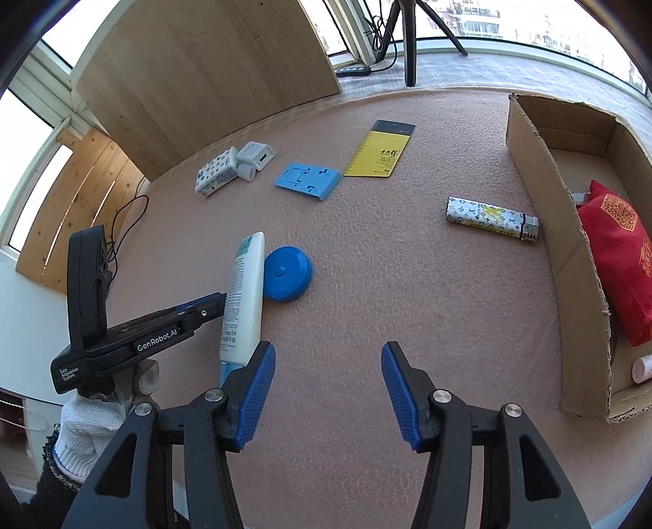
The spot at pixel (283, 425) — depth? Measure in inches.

7.1

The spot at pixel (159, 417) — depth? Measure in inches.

2.5

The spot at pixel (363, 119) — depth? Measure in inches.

10.6

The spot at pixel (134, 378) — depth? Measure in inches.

5.9

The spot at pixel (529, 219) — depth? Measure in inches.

5.8

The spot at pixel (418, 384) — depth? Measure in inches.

3.3

